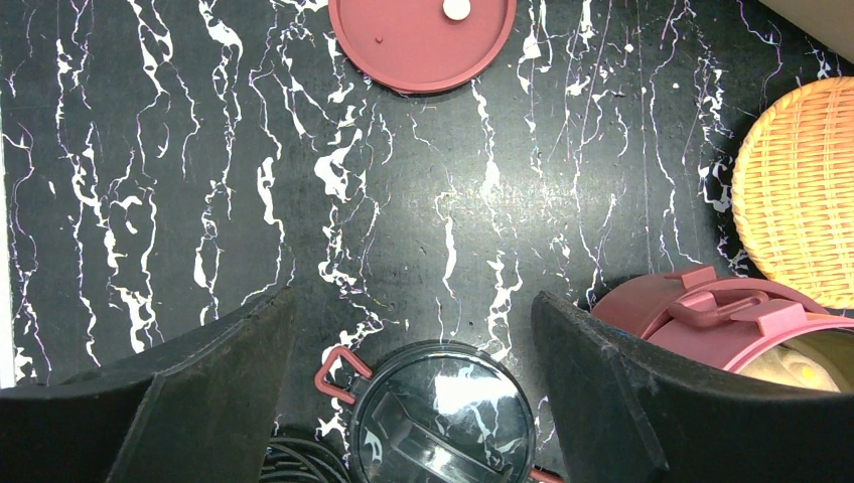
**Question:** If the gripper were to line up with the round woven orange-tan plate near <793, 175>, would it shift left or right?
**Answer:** right

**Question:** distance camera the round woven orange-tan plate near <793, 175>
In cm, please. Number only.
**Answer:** 34.1

